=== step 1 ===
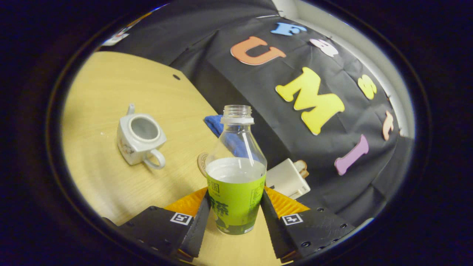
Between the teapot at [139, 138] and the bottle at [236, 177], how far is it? 0.139 m.
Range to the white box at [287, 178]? 0.413 m.
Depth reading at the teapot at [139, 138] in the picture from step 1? 0.119 m.
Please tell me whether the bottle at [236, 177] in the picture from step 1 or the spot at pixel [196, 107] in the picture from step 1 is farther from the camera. The spot at pixel [196, 107] in the picture from step 1.
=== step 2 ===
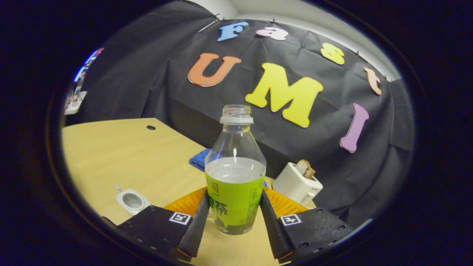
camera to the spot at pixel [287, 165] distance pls 0.495 m.
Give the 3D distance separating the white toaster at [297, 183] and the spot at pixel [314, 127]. 0.340 m.
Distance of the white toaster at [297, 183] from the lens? 0.354 m.
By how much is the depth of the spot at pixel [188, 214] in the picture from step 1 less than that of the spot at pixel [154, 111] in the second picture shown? 0.721 m.
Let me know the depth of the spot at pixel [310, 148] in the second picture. 0.523 m.
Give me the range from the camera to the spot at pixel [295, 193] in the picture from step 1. 0.379 m.
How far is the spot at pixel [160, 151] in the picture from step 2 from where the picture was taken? 0.421 m.
